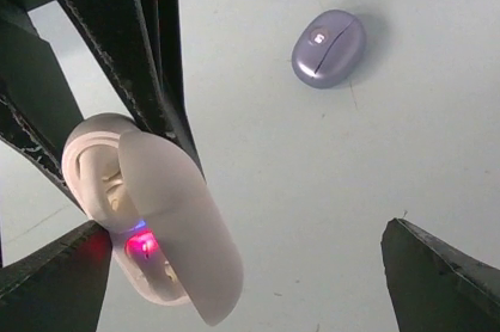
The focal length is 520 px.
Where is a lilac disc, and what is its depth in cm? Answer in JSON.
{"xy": [328, 49], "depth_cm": 38.8}
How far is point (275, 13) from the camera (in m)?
0.430
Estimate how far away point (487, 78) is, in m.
0.390
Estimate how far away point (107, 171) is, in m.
0.137
